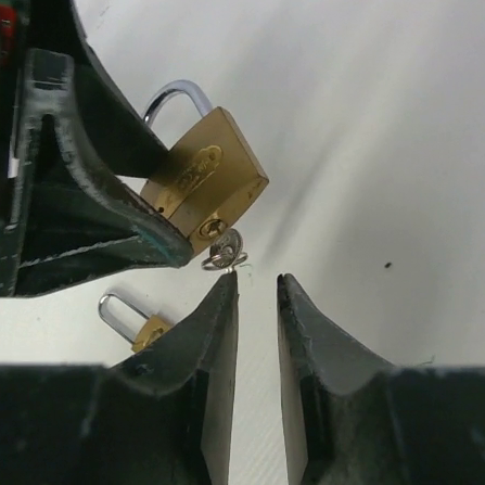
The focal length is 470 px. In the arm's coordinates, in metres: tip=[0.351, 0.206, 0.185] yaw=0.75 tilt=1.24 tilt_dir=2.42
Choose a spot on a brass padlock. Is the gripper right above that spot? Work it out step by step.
Brass padlock: pixel (207, 183)
Spot straight below the gripper: (334, 341)
Gap right in the picture ≈ -0.038 m
Gap up in the picture ≈ 0.059 m
Picture right, in the arm's axes = (cos(yaw), sin(yaw)) = (cos(0.75), sin(0.75)) = (0.732, 0.682)
Picture up, in the arm's axes = (-sin(yaw), cos(yaw)) = (-0.682, 0.732)
Move = gap right × picture right + gap up × picture up = -0.038 × (0.732, 0.682) + 0.059 × (-0.682, 0.732) = (-0.068, 0.017) m
Goal = tip + move = (0.351, 0.206) + (-0.068, 0.017) = (0.283, 0.223) m
Distance to move = √((-0.068)² + 0.017²) = 0.070 m
Lined up (within 0.02 m)? 0.070 ≥ 0.02, so no
